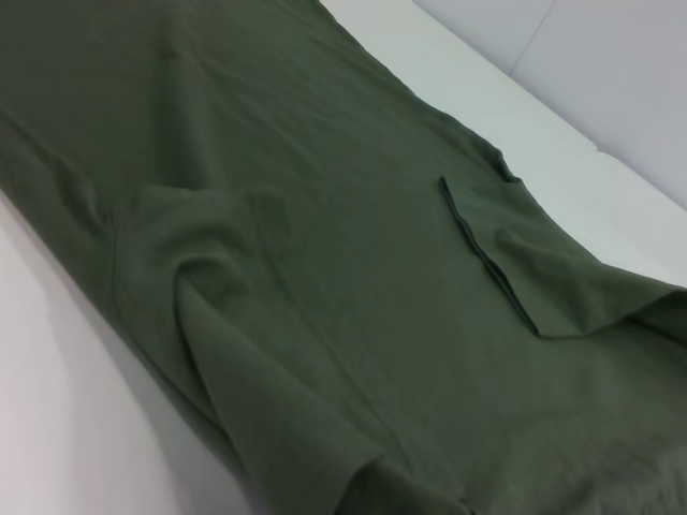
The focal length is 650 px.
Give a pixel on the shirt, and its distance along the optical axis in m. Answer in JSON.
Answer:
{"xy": [323, 269], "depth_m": 0.367}

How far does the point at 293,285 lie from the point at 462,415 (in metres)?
0.11

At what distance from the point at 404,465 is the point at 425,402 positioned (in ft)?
0.15

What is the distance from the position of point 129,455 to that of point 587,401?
0.871 feet

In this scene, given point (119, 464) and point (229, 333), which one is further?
point (229, 333)

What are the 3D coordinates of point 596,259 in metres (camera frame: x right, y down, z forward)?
(0.213, -0.002, 0.540)

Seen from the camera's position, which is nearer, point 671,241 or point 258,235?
point 258,235

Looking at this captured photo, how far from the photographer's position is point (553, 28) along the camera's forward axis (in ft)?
3.15

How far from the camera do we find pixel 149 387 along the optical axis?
25.5 centimetres

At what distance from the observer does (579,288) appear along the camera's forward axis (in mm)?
455

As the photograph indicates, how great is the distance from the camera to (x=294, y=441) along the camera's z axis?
0.24m

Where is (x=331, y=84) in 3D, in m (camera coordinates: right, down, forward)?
(-0.005, -0.168, 0.617)

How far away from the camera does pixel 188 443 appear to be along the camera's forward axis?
243 mm

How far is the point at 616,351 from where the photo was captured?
0.45 m

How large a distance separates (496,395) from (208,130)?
0.815 feet

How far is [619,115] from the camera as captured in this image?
2.959ft

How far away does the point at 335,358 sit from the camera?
311 millimetres
